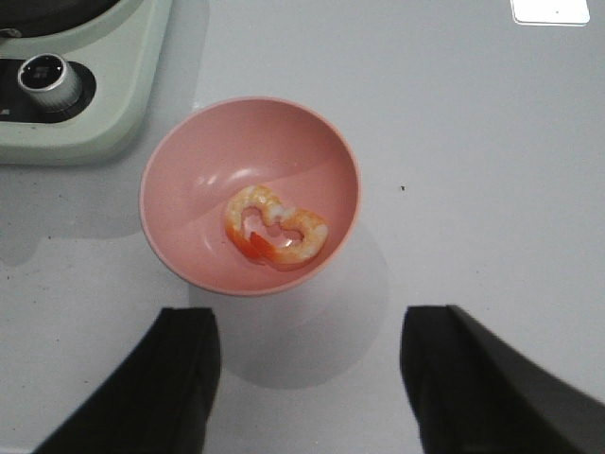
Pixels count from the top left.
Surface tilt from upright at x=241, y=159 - 36 deg
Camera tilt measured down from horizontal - 67 deg
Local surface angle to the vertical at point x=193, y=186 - 32 deg
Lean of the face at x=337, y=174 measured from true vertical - 26 deg
